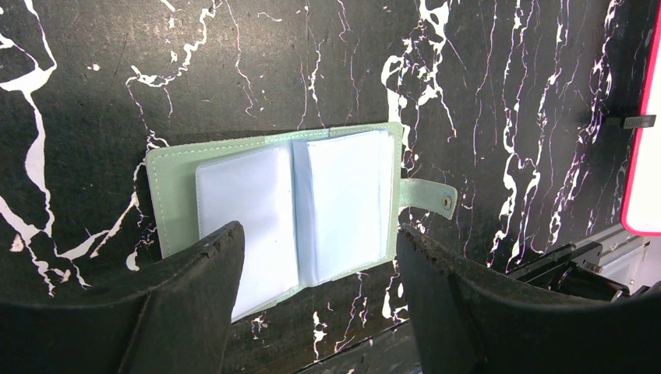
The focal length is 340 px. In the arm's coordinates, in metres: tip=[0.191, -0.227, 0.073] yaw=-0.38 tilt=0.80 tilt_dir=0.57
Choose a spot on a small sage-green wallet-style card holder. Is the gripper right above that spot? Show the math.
Small sage-green wallet-style card holder: pixel (310, 187)
Spot straight below the gripper: (276, 203)
Error right in the image ≈ 0.022 m
Error up in the image ≈ 0.006 m
Image right, in the arm's axes = (cos(yaw), sin(yaw)) = (cos(-0.38), sin(-0.38)) = (0.929, -0.371)
Image up, in the arm's axes = (-sin(yaw), cos(yaw)) = (0.371, 0.929)
Move = error right * image right + error up * image up = 0.022 * (0.929, -0.371) + 0.006 * (0.371, 0.929) = (0.023, -0.003) m
Goal = tip + move = (0.191, -0.227) + (0.023, -0.003) = (0.214, -0.230) m
Distance to move = sqrt(0.023^2 + (-0.003)^2) = 0.023 m
Lined up (within 0.02 m)? 0.023 >= 0.02, so no
